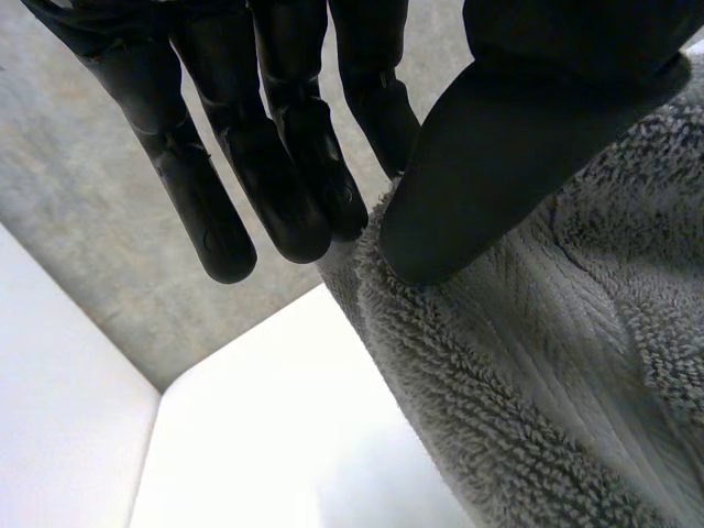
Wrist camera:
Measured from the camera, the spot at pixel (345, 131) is 25.9 in away.
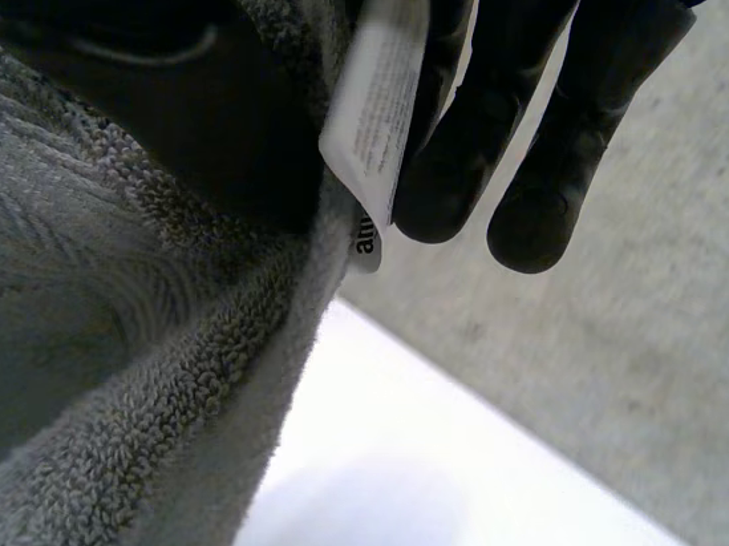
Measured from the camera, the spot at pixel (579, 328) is 24.4 in away.
